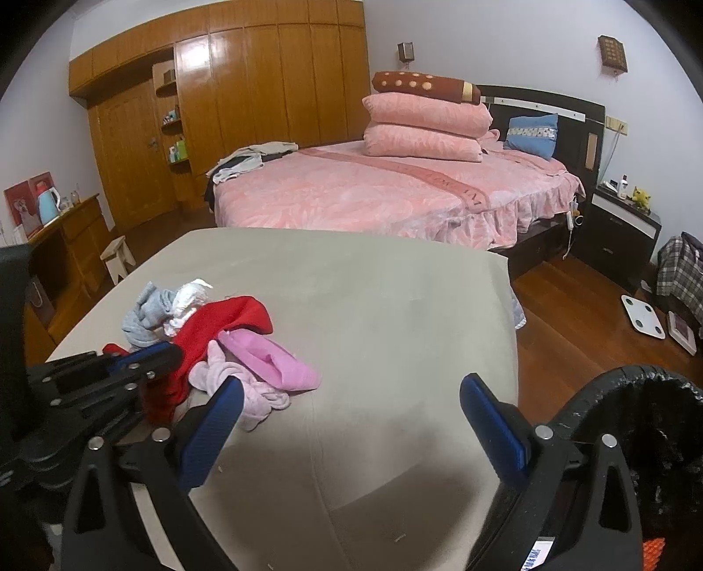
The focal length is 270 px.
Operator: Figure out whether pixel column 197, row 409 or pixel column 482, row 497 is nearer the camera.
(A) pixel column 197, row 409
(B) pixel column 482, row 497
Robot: A
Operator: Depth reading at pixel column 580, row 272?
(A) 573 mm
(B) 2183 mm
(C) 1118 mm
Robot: C
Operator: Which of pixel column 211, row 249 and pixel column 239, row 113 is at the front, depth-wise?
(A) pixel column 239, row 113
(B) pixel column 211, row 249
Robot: B
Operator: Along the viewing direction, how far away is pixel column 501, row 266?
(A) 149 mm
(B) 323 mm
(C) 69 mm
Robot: B
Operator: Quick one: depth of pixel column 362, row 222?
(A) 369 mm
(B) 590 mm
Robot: B
